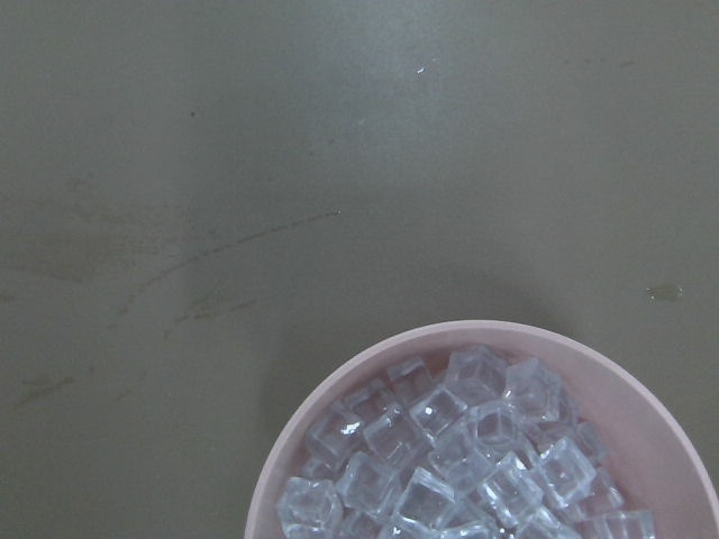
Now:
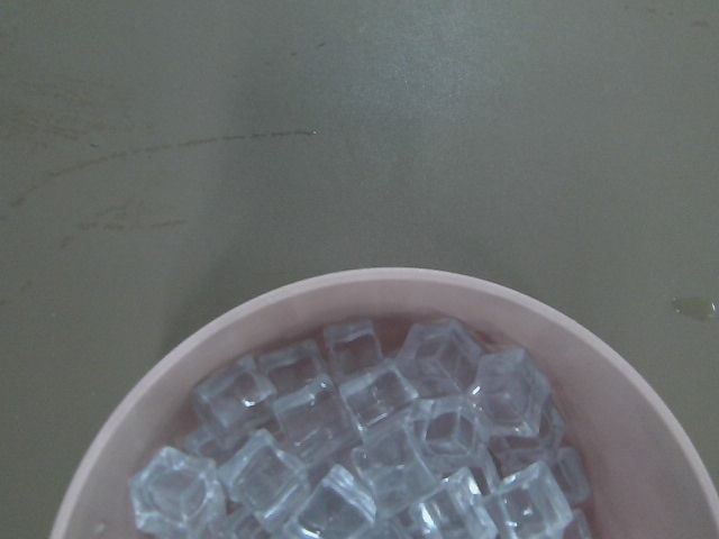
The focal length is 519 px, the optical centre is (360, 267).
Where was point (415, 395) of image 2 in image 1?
[465, 407]
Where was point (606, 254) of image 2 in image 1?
[587, 263]
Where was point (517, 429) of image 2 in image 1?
[543, 417]
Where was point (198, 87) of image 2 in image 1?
[243, 193]
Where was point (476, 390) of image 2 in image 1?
[508, 393]
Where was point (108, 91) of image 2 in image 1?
[174, 211]
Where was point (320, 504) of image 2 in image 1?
[413, 497]
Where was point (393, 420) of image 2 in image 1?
[453, 427]
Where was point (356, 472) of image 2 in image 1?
[434, 469]
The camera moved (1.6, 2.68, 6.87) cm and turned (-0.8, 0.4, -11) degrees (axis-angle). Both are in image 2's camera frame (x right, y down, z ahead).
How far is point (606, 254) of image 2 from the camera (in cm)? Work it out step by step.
Same point in image 1: (587, 263)
Lens distortion: small
With the camera's turn undone = (587, 263) rotated by (0.8, -0.4, 11) degrees = (580, 299)
Shift in y = 299 - 254 = 45 px
Pixels from centre = 299 - 267 = 32 px
Depth = (focal length * move down - pixels from centre * move ahead) / shift = (519 * 2.68 - 32 * 6.87) / 45 = (1390.92 - 219.84) / 45 = 1171.08 / 45 = 26.0 cm
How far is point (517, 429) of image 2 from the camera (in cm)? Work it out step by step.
Same point in image 1: (543, 417)
Lens distortion: small
With the camera's turn undone = (543, 417) rotated by (0.8, -0.4, 11) degrees = (507, 440)
Shift in y = 440 - 429 = 11 px
Pixels from centre = 440 - 267 = 173 px
Depth = (focal length * move down - pixels from centre * move ahead) / shift = (519 * 2.68 - 173 * 6.87) / 11 = (1390.92 - 1188.51) / 11 = 202.41 / 11 = 18.4 cm
